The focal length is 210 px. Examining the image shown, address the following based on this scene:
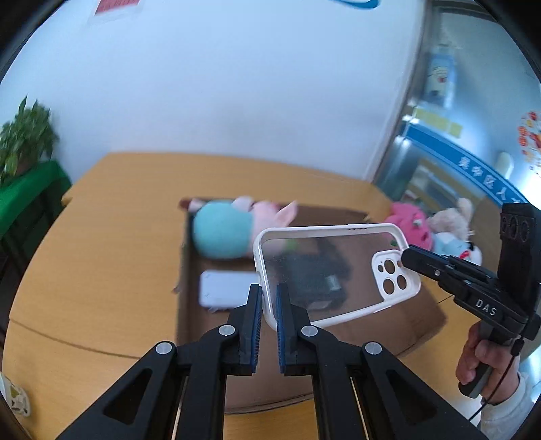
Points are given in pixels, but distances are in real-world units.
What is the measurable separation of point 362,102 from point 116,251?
1.098 meters

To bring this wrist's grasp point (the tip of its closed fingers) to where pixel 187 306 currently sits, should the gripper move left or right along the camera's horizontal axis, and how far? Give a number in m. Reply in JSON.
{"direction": "left", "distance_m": 0.118}

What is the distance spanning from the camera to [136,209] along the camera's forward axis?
42.6cm

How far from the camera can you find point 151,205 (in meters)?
0.451

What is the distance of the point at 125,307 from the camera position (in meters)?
0.246

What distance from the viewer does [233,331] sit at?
0.075 meters

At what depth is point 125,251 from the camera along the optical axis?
0.326m

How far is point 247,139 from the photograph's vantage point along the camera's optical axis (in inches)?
31.98

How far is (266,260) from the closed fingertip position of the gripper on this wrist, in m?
0.019

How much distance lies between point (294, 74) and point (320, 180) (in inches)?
18.72

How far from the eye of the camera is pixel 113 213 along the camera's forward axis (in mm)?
391

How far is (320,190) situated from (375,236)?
627mm

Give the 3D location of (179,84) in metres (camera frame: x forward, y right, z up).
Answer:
(0.585, -0.347, 0.568)

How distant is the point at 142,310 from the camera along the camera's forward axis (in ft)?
0.837

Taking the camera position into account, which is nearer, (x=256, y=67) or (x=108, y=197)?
(x=108, y=197)

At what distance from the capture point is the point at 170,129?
2.272 ft

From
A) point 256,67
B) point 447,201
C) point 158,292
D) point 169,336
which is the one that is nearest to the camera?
point 169,336

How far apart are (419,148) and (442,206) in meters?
0.337

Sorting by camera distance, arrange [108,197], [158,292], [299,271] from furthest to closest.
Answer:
1. [108,197]
2. [158,292]
3. [299,271]

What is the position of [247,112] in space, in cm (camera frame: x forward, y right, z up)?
(73.5, -9.5, 49.1)

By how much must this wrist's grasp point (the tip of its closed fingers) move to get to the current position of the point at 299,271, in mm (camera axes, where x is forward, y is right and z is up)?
(12, 20, 9)

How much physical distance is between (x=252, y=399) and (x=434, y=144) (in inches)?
46.59

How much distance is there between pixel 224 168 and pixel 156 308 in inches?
22.38

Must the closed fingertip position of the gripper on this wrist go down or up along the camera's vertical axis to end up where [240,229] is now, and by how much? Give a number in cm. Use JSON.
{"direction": "up", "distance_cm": 4.2}

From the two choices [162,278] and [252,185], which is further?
[252,185]

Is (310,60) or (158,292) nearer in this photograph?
(158,292)

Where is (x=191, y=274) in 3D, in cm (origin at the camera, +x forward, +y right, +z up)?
(32.6, -13.3, -6.7)
